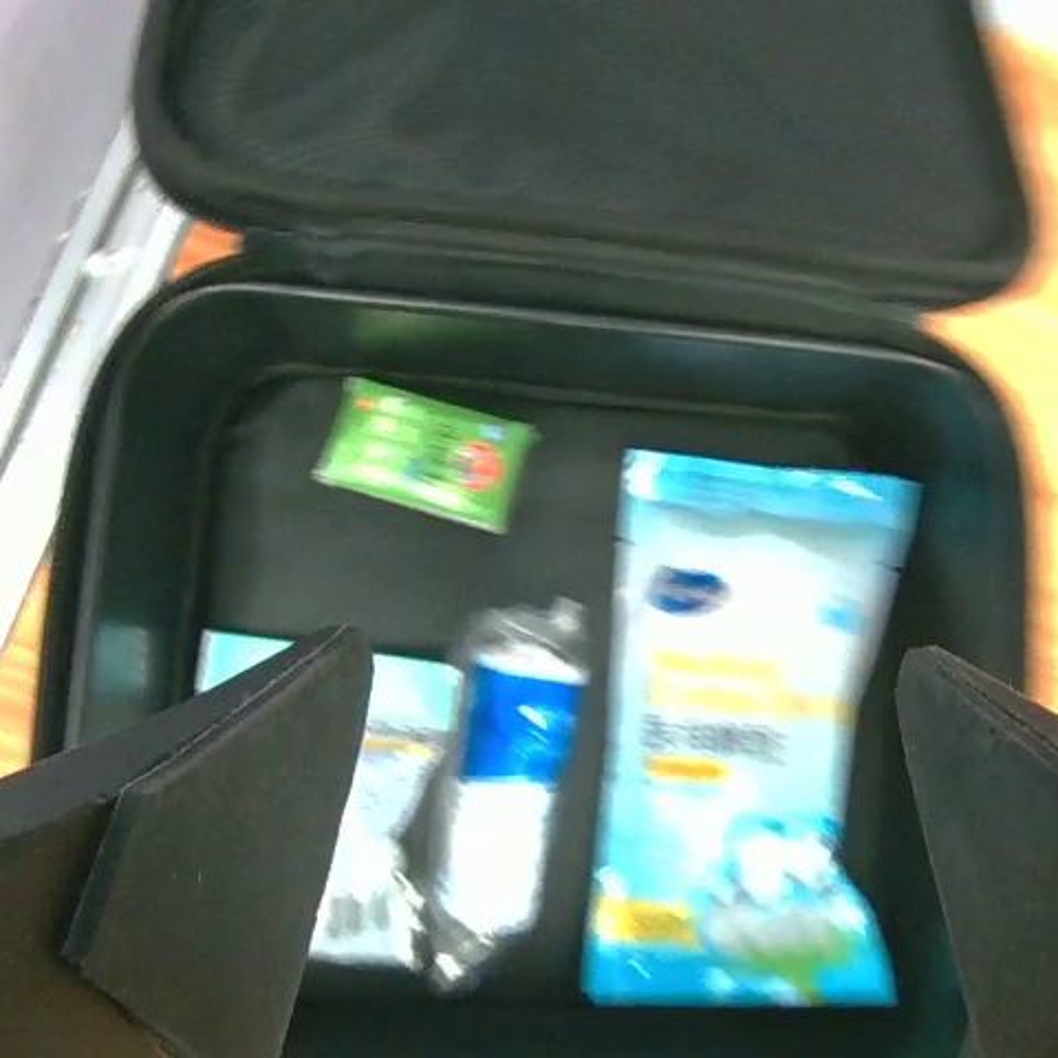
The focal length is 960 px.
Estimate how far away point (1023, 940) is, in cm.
10.0
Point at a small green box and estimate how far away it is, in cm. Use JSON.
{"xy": [419, 452], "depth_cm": 29.6}
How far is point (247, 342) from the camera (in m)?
0.28
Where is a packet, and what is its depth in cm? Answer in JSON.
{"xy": [730, 924], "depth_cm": 30.0}
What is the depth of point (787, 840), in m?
0.30
